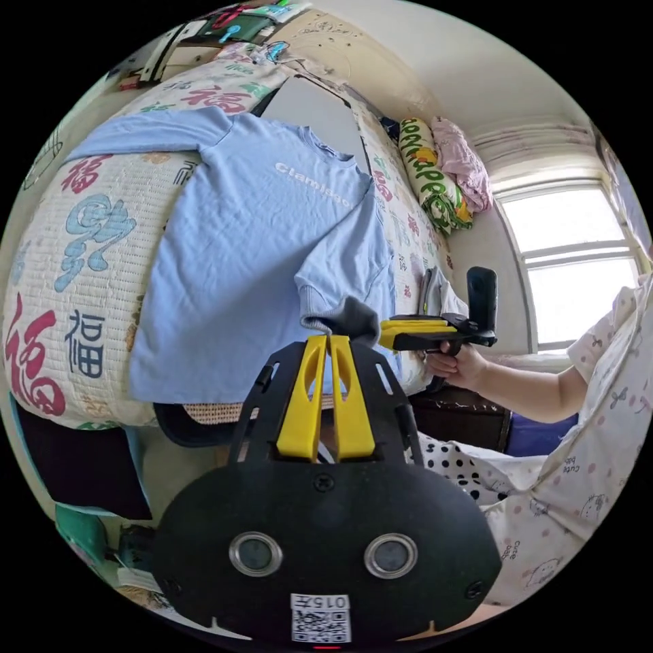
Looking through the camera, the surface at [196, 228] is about 24 centimetres away.
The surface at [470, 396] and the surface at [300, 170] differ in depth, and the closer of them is the surface at [300, 170].
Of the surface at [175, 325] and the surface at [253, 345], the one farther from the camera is the surface at [253, 345].
